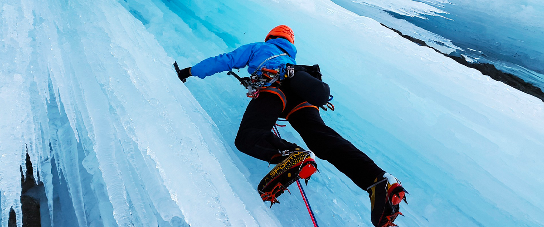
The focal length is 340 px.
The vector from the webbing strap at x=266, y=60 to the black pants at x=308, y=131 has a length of 0.52 m.
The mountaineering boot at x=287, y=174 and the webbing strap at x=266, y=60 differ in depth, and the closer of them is the mountaineering boot.
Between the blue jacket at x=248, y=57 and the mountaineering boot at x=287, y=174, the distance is 0.94 m.
